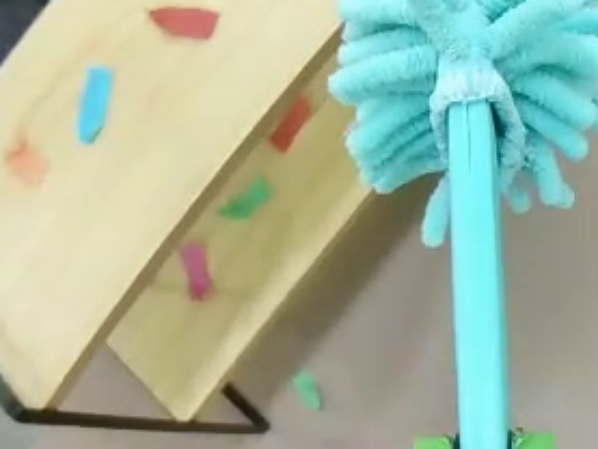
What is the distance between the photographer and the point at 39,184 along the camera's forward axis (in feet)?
1.572

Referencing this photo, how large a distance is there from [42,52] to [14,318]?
178 millimetres

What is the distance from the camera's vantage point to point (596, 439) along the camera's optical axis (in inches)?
24.71

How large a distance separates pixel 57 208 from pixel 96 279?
0.187 feet

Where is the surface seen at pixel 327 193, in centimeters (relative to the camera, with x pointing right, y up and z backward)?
(2.1, 2.4, -60.1)

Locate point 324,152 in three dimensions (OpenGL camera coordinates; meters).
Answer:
(0.019, 0.056, -0.611)

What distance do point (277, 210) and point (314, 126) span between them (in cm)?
7.3

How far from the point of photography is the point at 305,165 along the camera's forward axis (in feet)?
2.017

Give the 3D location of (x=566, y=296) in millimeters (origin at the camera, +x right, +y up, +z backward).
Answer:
(237, -64, -670)

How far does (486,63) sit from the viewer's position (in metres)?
0.150

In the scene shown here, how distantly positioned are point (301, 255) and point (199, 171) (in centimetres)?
17.9

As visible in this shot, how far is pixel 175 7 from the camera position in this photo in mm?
474

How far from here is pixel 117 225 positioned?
1.472 feet

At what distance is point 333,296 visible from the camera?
0.753 m

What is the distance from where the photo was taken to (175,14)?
1.551 feet

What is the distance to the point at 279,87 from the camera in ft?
1.414

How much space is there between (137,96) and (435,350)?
377 mm
